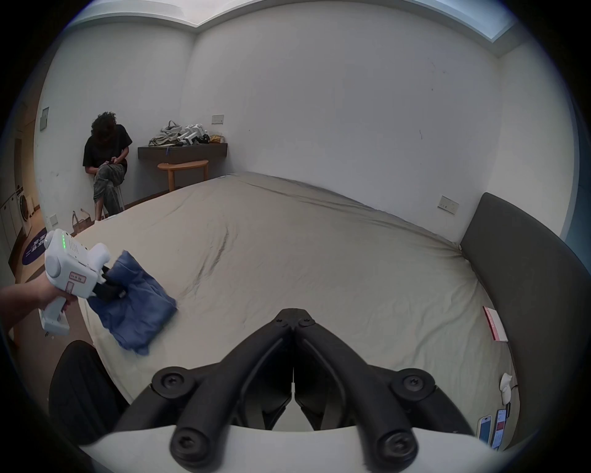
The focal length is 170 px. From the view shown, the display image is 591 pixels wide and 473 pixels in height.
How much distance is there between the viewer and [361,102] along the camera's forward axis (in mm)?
940

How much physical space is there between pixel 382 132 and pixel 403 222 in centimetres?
66.2

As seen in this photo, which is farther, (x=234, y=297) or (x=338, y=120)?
(x=338, y=120)

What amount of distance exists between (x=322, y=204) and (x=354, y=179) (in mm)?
377

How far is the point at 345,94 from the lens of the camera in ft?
3.131

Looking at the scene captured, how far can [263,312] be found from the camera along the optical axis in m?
0.393

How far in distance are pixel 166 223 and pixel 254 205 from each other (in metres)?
0.452

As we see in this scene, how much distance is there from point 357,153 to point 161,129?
81.96 inches

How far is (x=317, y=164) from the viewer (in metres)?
1.283

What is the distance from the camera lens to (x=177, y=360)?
237mm

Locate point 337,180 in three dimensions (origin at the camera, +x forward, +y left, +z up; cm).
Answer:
(127.7, -32.3, 43.6)

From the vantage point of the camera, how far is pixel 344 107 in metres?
1.007

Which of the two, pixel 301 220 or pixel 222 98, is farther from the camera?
pixel 222 98

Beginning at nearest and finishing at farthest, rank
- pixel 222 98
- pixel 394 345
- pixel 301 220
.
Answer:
pixel 394 345, pixel 301 220, pixel 222 98

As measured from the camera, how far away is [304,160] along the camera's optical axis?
1307 mm

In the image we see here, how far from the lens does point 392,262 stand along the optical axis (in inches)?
26.23

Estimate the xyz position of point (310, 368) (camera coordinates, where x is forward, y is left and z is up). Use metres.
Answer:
(0.068, -0.007, -0.063)

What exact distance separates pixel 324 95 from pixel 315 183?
0.720 meters

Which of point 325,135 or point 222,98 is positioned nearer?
point 325,135

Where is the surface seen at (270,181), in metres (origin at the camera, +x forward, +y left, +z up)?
(1.321, 0.201, 0.435)

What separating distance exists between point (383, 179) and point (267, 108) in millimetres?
1110

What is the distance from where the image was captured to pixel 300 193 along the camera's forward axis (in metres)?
1.185

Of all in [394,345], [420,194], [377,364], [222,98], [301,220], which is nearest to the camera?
[377,364]
